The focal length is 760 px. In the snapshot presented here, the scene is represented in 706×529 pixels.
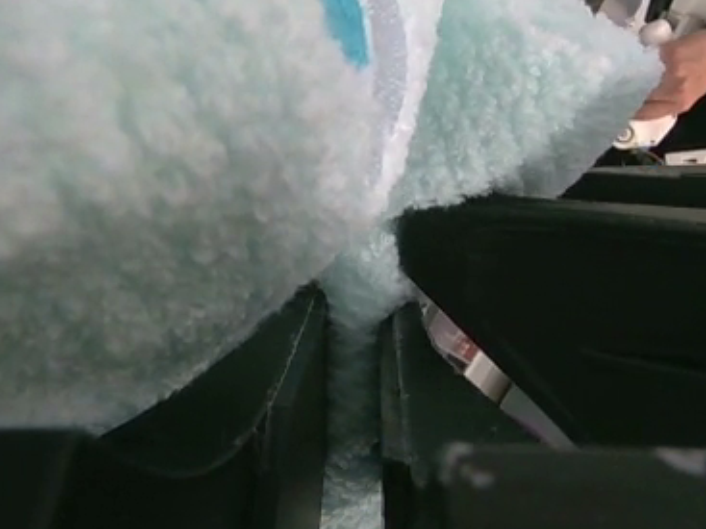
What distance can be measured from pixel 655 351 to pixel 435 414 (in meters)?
0.053

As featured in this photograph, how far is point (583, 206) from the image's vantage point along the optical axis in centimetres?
12.6

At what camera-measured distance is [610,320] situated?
0.400 ft

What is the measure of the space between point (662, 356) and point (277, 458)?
2.76 inches

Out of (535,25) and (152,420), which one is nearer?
(152,420)

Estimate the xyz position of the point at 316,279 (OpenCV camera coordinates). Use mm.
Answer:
(-6, 2, 126)

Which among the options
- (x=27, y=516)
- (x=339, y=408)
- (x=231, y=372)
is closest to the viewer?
(x=27, y=516)

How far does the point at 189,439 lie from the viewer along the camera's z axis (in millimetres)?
75

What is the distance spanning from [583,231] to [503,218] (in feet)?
0.043

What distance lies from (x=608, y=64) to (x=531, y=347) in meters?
0.049

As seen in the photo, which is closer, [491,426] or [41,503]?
[41,503]

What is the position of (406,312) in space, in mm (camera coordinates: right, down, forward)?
(9, 8, 124)

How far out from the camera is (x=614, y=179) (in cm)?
16.1

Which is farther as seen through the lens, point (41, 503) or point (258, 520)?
point (258, 520)

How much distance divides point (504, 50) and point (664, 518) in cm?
9.4

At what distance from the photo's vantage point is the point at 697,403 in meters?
0.117

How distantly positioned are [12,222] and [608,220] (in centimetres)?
8.7

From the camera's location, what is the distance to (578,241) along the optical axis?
121 millimetres

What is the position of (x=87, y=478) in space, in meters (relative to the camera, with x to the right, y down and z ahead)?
(-0.013, 0.010, 0.038)

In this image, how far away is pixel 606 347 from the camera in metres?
0.124

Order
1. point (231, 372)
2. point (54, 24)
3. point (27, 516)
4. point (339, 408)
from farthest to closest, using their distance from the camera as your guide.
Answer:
point (339, 408), point (231, 372), point (54, 24), point (27, 516)

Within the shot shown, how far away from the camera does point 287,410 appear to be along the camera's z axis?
0.087 m

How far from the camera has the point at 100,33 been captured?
6.7 centimetres
